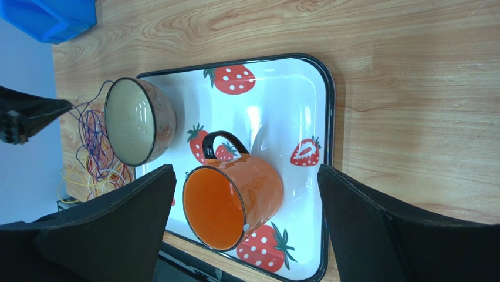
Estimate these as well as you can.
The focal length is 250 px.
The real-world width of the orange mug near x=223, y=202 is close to 9.2 centimetres.
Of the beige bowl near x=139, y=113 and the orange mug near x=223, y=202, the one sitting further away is the beige bowl.
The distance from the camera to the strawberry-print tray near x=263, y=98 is 30.7 centimetres.
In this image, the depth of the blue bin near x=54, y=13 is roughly 44.2 centimetres.
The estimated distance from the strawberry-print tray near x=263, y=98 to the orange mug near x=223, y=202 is 14.1 centimetres.
